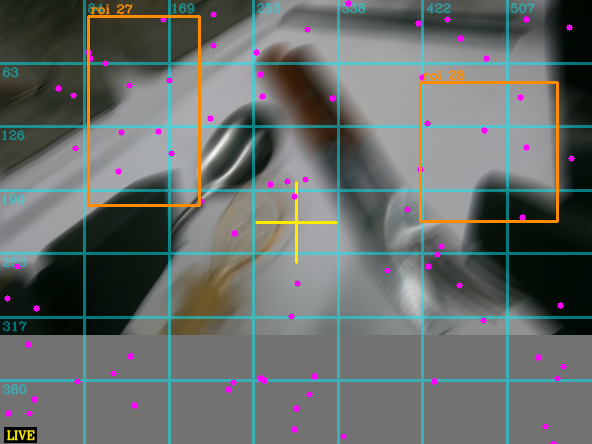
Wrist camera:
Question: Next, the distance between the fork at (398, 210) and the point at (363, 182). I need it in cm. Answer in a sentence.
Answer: The point at (363, 182) lies at a distance from the fork at (398, 210) of about 2.4 cm.

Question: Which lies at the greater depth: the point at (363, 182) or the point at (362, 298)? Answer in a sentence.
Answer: In terms of distance to the camera, between the point at (363, 182) and the point at (362, 298) the larger belongs to the point at (363, 182).

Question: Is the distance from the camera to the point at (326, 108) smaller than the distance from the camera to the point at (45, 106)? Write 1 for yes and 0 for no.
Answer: 0

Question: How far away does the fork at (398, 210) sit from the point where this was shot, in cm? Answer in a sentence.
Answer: Looking through the camera, the fork at (398, 210) is about 15.9 cm away.

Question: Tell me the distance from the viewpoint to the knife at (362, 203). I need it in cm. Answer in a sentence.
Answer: The estimated depth of the knife at (362, 203) from the camera is 15.7 cm.

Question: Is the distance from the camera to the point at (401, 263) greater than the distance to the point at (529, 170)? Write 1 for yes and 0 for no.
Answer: 0

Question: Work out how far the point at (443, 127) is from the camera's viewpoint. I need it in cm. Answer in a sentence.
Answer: The photo places the point at (443, 127) at a depth of 20.8 cm.

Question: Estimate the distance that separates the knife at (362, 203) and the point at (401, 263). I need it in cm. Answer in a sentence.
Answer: A straight line from the knife at (362, 203) to the point at (401, 263) would be 3.4 cm long.

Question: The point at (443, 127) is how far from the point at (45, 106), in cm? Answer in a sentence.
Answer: Going straight from the point at (45, 106) to the point at (443, 127) covers 23.4 cm.

